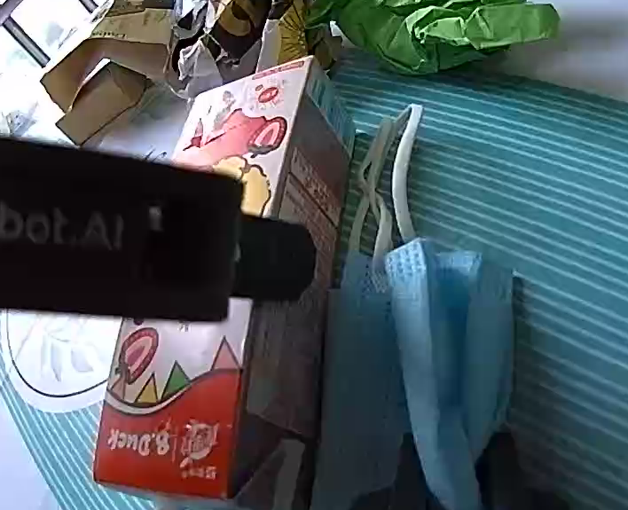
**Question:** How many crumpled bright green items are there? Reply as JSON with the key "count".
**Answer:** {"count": 1}

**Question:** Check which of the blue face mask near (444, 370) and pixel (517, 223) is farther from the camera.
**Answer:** pixel (517, 223)

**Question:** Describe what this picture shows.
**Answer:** A red and white B.Duck carton with fruit drawings lies next to light-blue face mask material on a striped surface, with crumpled green material and other packaging behind and a black gripper part in front.

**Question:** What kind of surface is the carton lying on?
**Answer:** A teal mat with pale stripes

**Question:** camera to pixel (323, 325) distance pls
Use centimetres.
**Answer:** around 15.0 cm

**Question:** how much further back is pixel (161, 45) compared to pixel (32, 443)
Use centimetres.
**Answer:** around 6.9 cm

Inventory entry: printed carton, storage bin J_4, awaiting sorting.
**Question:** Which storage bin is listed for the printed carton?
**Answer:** The printed carton is listed in storage bin J_4.

